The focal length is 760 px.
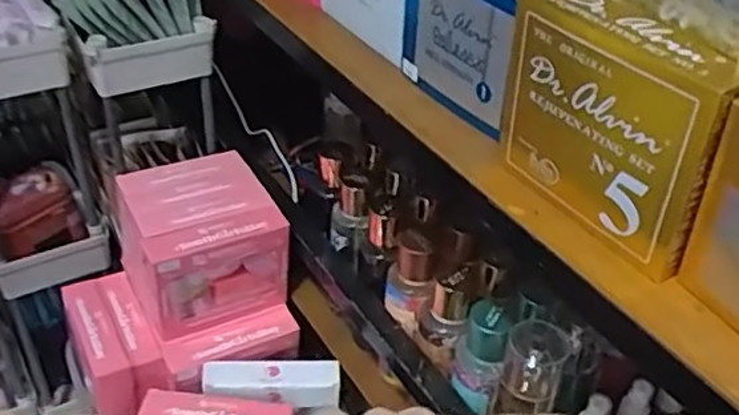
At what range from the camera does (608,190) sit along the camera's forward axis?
1.399 ft

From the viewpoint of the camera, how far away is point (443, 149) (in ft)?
1.74

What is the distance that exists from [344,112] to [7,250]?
0.45m

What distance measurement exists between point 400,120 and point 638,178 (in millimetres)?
199

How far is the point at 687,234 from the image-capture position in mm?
406

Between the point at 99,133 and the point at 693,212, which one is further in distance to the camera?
the point at 99,133

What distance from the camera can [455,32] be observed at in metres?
0.53

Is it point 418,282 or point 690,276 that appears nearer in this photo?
point 690,276

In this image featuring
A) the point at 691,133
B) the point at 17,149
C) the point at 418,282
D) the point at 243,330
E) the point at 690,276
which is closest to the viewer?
the point at 691,133

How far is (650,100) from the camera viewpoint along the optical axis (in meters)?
0.38

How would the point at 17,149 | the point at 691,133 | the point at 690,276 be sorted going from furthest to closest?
the point at 17,149
the point at 690,276
the point at 691,133

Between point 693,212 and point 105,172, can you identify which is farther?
point 105,172

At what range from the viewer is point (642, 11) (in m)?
0.41

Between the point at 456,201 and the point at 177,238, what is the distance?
0.935 ft

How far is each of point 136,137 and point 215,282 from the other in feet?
0.97

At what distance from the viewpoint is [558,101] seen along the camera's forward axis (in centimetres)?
43.9

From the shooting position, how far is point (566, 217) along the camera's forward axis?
18.17 inches

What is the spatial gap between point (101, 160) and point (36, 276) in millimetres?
167

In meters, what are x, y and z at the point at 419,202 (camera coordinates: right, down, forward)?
(0.051, -0.005, 0.783)

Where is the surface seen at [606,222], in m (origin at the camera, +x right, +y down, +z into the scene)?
(0.135, 0.009, 0.435)

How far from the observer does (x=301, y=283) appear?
0.89 m

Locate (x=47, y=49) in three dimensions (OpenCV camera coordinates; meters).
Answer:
(-0.340, -0.166, 0.804)

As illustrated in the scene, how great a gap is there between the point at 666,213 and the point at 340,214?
17.31 inches
